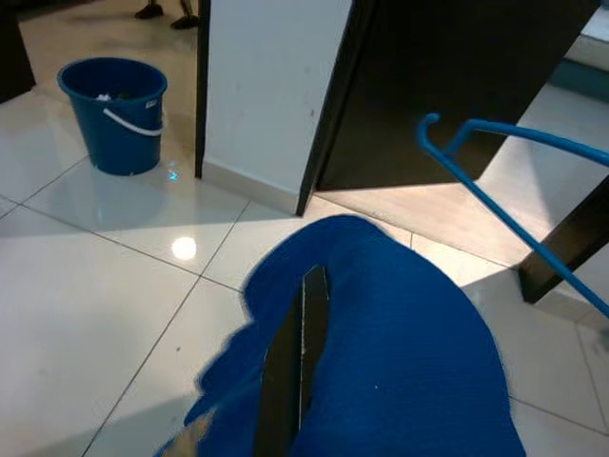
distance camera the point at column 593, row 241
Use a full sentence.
Measured from the camera, the point at column 593, row 241 is 99 centimetres away.

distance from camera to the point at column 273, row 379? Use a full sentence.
The distance from the camera to the point at column 273, row 379 is 8 centimetres.

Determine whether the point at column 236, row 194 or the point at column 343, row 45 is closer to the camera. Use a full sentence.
In the comparison between the point at column 236, row 194 and the point at column 343, row 45, the closer to the camera is the point at column 343, row 45.

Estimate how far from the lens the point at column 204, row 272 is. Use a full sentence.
The depth at the point at column 204, row 272 is 106 centimetres.

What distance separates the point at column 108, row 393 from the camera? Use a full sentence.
The z-distance from the camera to the point at column 108, row 393 is 82 centimetres.

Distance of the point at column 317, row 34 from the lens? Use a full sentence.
Relative to the camera, the point at column 317, row 34 sits at a depth of 89 centimetres.

